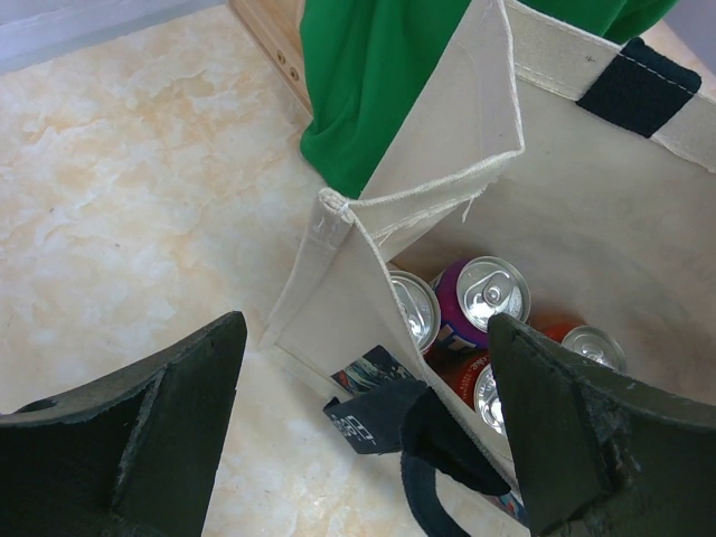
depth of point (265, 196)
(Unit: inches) 15.5 in
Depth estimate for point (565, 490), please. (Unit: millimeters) 91 mm
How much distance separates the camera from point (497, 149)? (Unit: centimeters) 15.9 cm
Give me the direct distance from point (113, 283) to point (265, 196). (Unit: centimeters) 14.3 cm
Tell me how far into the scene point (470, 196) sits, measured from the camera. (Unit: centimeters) 16.5 cm
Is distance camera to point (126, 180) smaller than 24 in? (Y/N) Y
